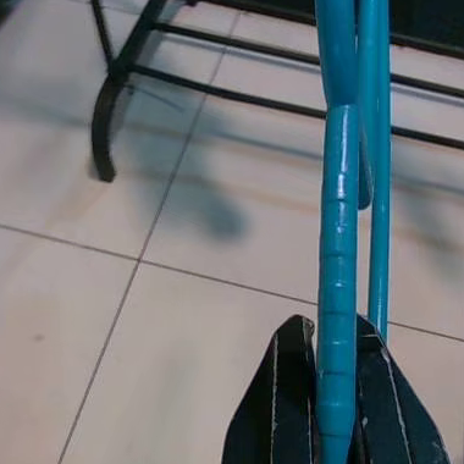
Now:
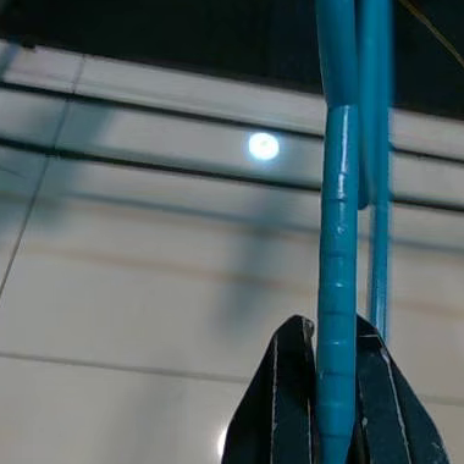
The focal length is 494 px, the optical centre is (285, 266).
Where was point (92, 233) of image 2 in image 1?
[237, 170]
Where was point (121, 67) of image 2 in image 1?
[271, 23]
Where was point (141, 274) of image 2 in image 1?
[279, 210]
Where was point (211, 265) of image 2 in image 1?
hidden
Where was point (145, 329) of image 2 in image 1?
[280, 259]
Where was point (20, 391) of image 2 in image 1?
[171, 298]
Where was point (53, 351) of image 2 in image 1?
[199, 268]
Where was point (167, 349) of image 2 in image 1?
[299, 280]
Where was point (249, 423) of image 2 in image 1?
on the gripper
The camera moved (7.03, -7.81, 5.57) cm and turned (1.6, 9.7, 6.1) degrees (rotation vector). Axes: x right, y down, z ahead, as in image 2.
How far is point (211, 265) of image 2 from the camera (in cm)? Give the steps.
Same point in image 1: hidden, so can't triangulate
Depth: about 84.3 cm
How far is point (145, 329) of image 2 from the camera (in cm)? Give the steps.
Same point in image 1: (280, 259)
Lens distortion: small
With the camera's turn undone = (280, 259) rotated by (-1.6, -9.7, -6.1) degrees = (196, 278)
Shift in x = 196 - 145 = 51 px
Pixels from centre = 196 - 285 = -89 px
Depth = (focal length * move right - pixels from centre * move ahead) / shift = (494 * 7.03 - (-89) * 5.57) / 51 = (3472.82 - (-495.73)) / 51 = 3968.55 / 51 = 77.8 cm
